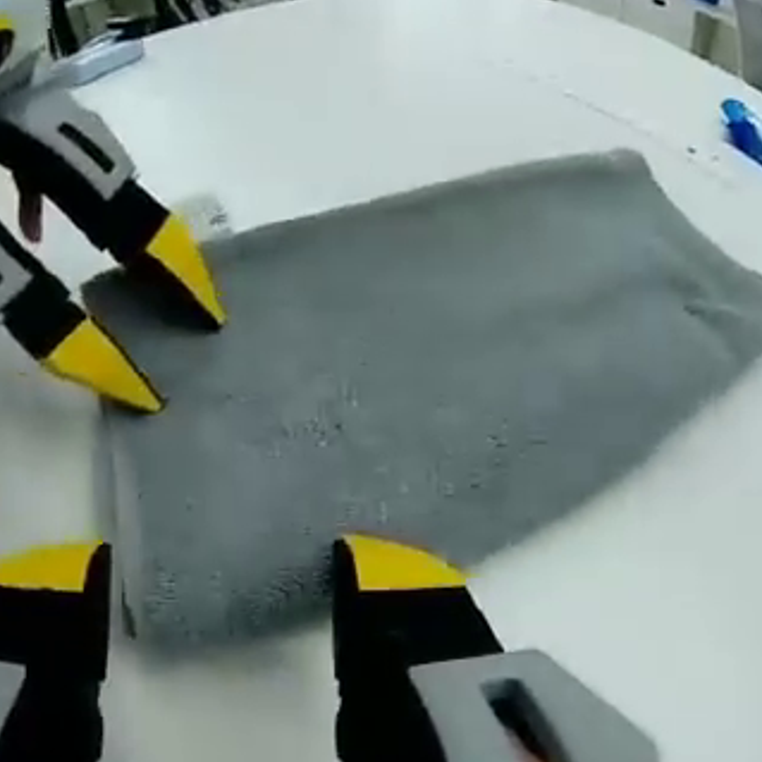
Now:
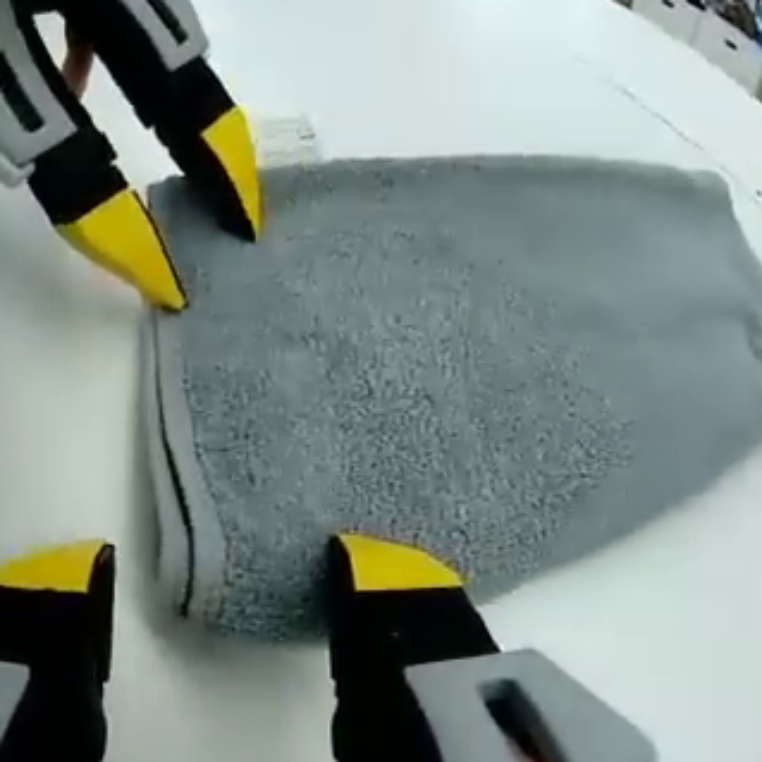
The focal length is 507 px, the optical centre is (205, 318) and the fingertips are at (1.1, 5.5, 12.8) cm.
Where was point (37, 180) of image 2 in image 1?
[8, 324]
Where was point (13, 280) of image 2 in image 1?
[2, 394]
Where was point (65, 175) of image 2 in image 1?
[32, 316]
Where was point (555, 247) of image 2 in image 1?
[475, 261]
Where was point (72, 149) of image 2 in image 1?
[33, 294]
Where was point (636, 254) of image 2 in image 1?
[551, 251]
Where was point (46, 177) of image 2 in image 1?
[16, 321]
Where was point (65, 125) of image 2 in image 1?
[21, 275]
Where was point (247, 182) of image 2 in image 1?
[200, 283]
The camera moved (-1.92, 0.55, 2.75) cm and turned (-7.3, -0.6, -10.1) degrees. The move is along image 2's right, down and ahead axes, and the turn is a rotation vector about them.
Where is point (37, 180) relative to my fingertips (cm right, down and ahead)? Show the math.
In image 1: (8, 324)
Lens distortion: too large to triangulate
Depth: about 14.2 cm
Right of the camera: about -5.1 cm
Down from the camera: about -4.1 cm
Offset = (right, down, depth) - fingertips = (-5.1, -4.1, 14.2) - (1.1, 5.5, 12.8) = (-6.2, -9.6, 1.4) cm
Between the fingers? no
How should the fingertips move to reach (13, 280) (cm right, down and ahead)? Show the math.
In image 1: (2, 394)
Lens distortion: too large to triangulate
Depth: about 20.6 cm
Right of the camera: about -8.3 cm
Down from the camera: about -1.6 cm
Offset = (right, down, depth) - fingertips = (-8.3, -1.6, 20.6) - (1.1, 5.5, 12.8) = (-9.4, -7.1, 7.8) cm
Between the fingers? no
